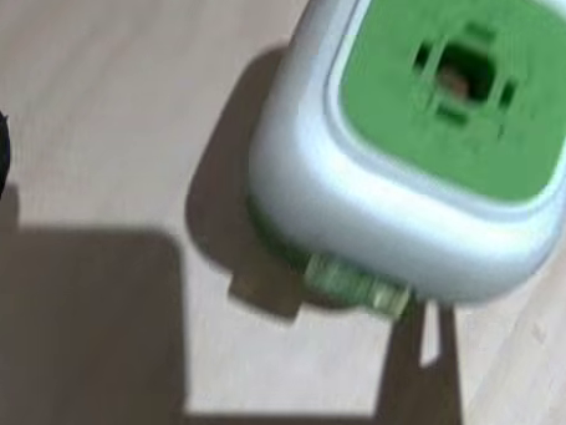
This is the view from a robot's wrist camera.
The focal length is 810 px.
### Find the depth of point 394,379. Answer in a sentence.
I'd estimate 0.205 m.

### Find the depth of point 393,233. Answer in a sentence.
I'd estimate 0.123 m.

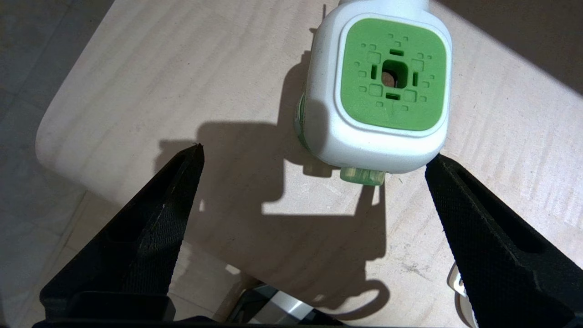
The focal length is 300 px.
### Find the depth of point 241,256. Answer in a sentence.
I'd estimate 0.182 m.

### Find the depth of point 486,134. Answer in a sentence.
I'd estimate 0.198 m.

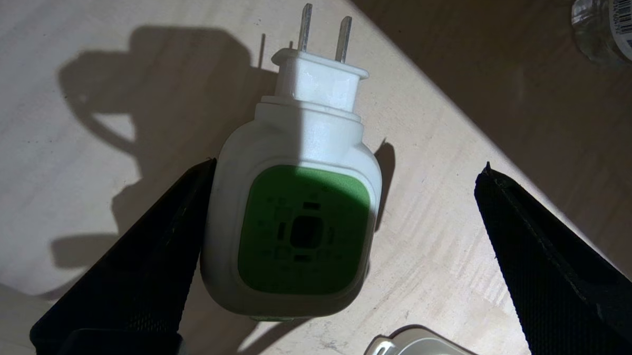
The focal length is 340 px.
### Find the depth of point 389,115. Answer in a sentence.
I'd estimate 0.197 m.

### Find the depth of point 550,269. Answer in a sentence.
I'd estimate 0.085 m.

